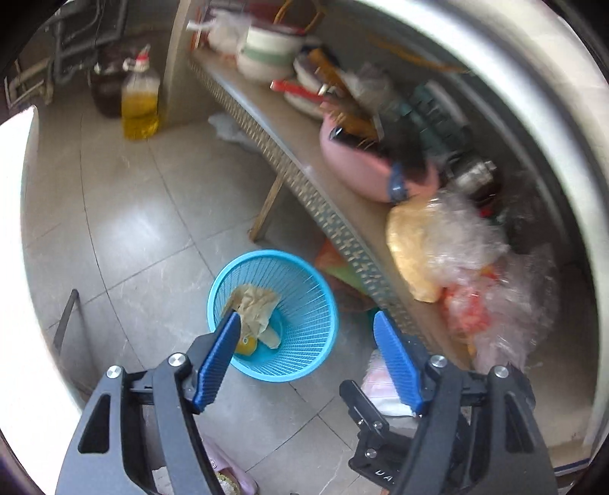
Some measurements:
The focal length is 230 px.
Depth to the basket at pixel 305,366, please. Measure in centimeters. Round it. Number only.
40

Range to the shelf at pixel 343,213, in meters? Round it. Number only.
0.36

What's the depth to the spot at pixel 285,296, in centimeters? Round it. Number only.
52

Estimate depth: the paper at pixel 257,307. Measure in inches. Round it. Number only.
20

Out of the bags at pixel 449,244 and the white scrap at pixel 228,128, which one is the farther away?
white scrap

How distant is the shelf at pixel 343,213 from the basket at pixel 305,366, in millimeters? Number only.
284

